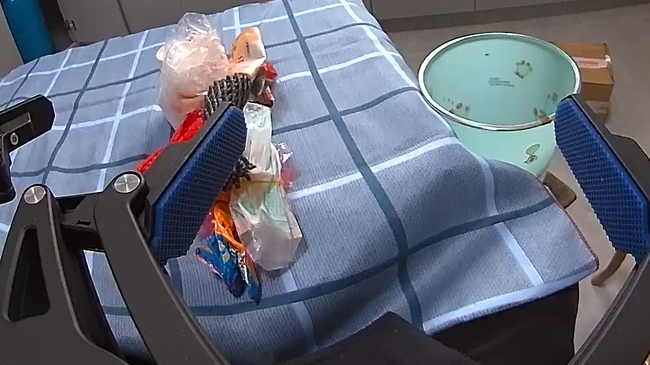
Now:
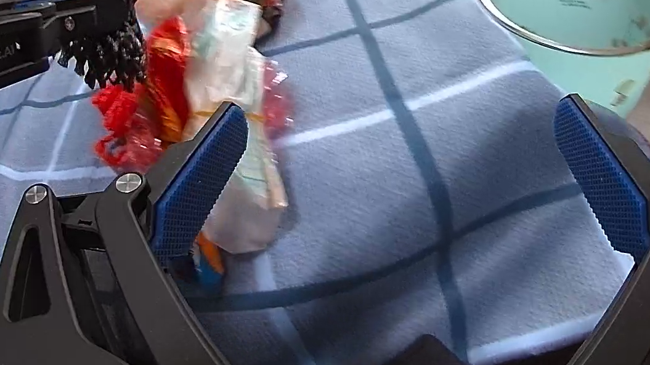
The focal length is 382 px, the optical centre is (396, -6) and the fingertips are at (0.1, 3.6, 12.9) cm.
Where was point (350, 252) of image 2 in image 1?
[342, 263]
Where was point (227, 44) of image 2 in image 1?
[256, 136]
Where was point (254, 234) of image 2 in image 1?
[281, 257]
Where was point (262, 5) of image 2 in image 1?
[265, 103]
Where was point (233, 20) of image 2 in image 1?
[255, 119]
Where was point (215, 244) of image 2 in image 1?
[257, 264]
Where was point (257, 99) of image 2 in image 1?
[277, 171]
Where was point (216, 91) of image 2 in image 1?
[253, 167]
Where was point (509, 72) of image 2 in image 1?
[440, 145]
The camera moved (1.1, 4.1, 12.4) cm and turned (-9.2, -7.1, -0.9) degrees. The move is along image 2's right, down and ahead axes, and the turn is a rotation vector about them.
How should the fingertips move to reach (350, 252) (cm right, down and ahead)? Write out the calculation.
Match in image 1: (342, 263)
Lens distortion: too large to triangulate
Depth ≈ 16.3 cm
Right of the camera ≈ -2.4 cm
Down from the camera ≈ 13.3 cm
From the fingertips = (right, down, depth) - fingertips = (-2.4, 13.3, 16.3) - (0.1, 3.6, 12.9) = (-2.5, 9.7, 3.4) cm
Would the fingertips close on that exact spot? no
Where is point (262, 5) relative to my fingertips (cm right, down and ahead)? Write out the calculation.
Match in image 1: (265, 103)
Lens distortion: too large to triangulate
Depth ≈ 31.0 cm
Right of the camera ≈ -11.4 cm
Down from the camera ≈ 1.0 cm
From the fingertips = (right, down, depth) - fingertips = (-11.4, 1.0, 31.0) - (0.1, 3.6, 12.9) = (-11.5, -2.6, 18.1) cm
Would the fingertips close on that exact spot? no
